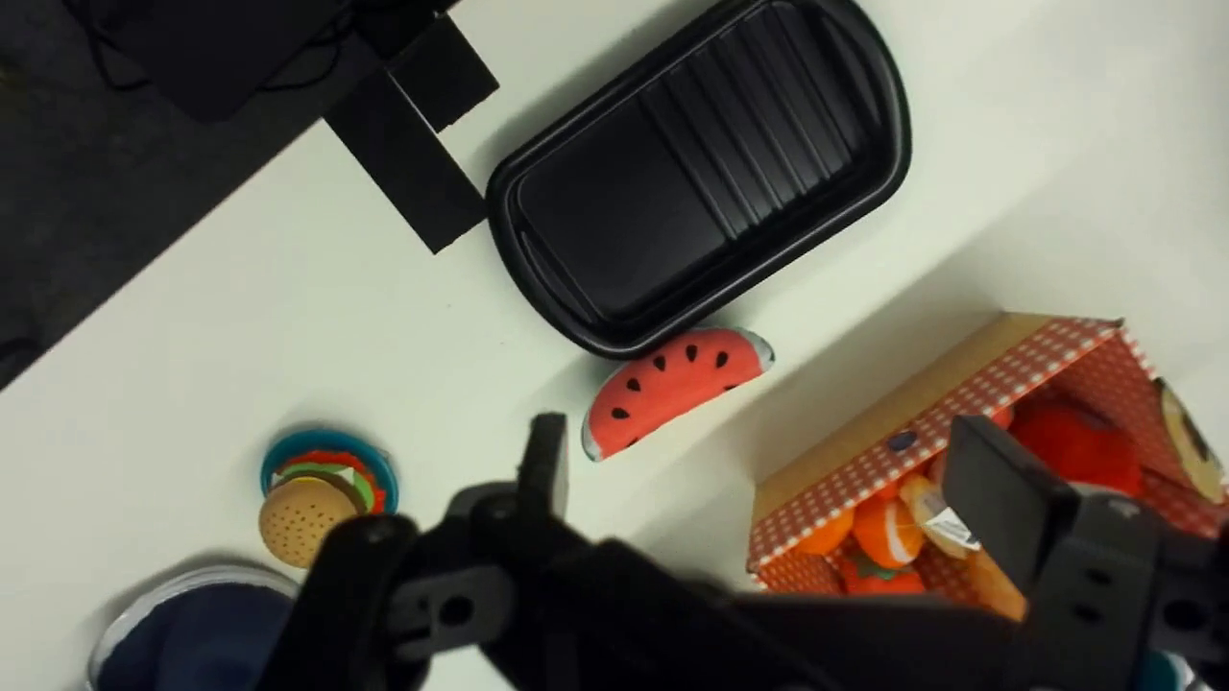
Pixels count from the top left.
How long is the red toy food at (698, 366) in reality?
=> 127 mm
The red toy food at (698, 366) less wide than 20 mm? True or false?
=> False
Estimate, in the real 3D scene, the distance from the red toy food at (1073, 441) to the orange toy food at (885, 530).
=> 129 mm
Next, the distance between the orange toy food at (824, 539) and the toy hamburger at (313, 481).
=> 350 mm
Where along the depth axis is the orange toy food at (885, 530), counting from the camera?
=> 484 mm
